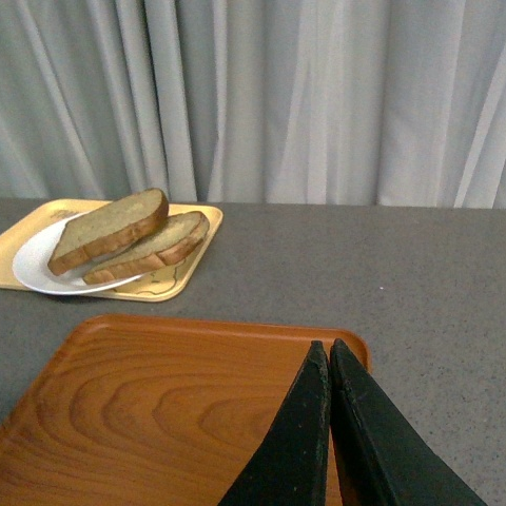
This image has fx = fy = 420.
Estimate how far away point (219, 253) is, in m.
0.574
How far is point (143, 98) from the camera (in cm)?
60.9
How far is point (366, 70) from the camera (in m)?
0.577
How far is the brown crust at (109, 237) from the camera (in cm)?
47.7
